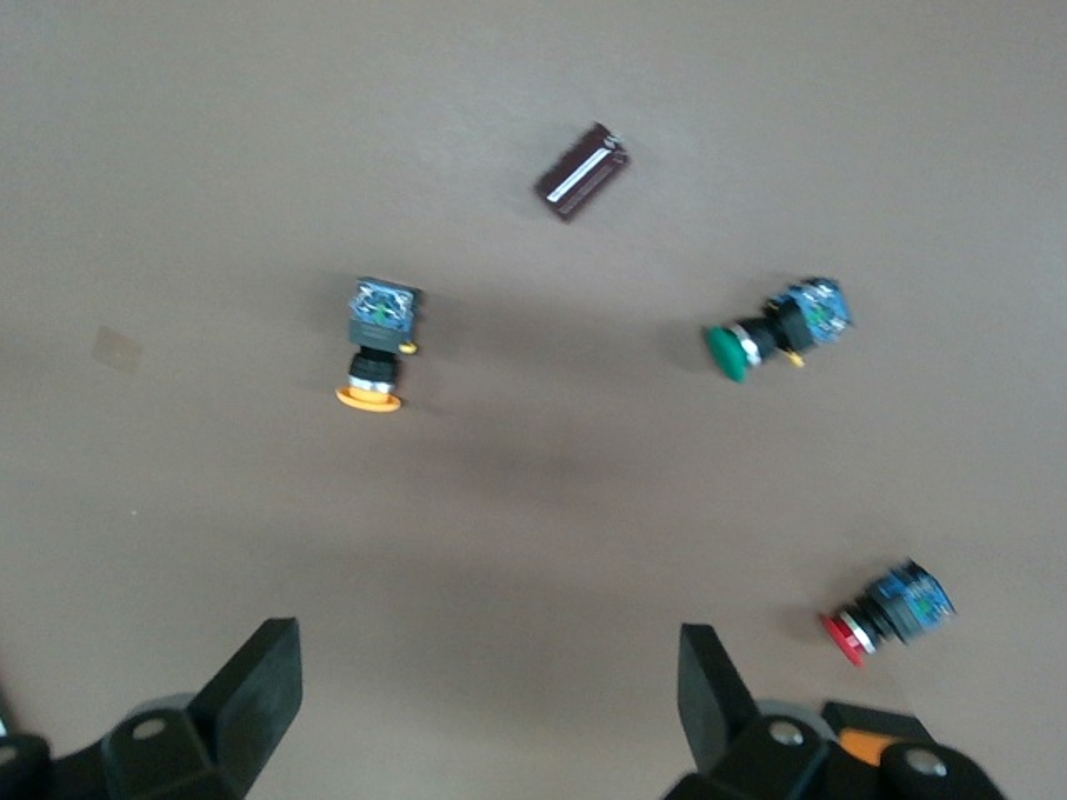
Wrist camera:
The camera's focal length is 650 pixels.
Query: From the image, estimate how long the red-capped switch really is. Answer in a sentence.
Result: The longest side of the red-capped switch is approximately 7.9 cm.
